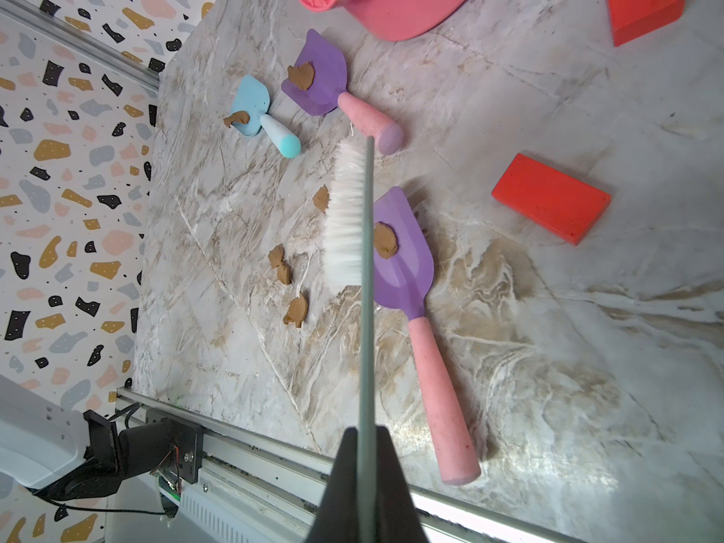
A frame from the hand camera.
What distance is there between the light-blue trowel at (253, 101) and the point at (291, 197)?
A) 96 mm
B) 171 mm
B)

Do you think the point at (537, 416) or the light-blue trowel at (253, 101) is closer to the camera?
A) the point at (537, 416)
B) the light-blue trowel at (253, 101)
A)

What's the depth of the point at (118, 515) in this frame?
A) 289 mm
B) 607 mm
B)

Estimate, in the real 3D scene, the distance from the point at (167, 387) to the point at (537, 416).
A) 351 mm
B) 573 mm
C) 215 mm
B)

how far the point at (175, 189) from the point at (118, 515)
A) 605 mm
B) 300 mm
A)

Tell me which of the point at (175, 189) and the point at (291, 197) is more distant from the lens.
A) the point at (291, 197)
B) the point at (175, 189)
B)

